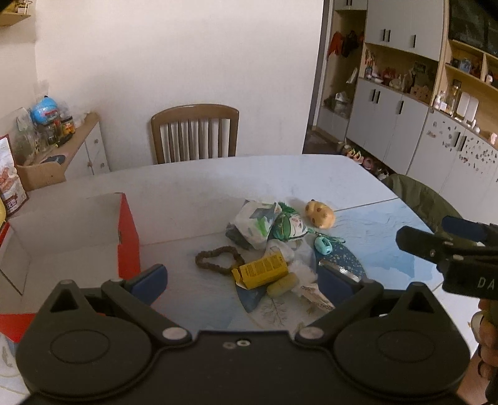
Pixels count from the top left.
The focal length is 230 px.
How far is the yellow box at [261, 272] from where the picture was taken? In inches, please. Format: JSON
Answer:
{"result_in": 13.2}
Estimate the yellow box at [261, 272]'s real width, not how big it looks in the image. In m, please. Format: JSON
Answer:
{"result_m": 0.039}
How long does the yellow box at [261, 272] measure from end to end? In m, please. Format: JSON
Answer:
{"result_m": 0.080}
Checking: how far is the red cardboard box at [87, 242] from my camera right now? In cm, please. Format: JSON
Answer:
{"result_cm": 37.3}
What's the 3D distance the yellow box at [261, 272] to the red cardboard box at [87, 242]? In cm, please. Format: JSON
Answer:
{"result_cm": 33.4}
